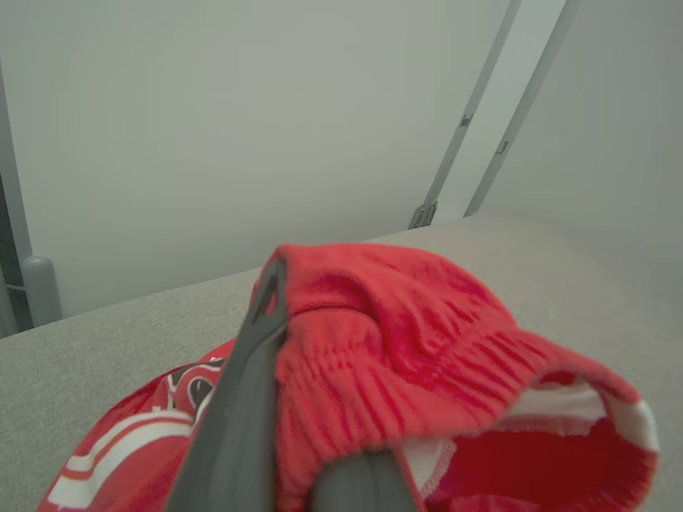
distance camera to the spot at (38, 83) - 335 mm
distance camera to the spot at (195, 163) - 525 mm
distance camera to the spot at (349, 232) - 937 mm
distance camera to the spot at (314, 232) - 840 mm
distance camera to the spot at (37, 203) - 396 mm
distance camera to the spot at (123, 377) - 211 mm
